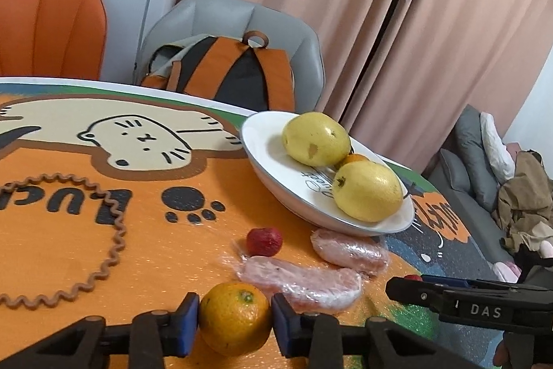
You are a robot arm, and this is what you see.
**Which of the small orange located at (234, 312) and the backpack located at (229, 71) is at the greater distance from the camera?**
the backpack

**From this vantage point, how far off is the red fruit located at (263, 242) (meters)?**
around 0.215 m

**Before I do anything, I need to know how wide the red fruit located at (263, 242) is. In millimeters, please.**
around 27 mm

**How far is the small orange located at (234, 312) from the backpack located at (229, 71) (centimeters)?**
around 62.7 cm

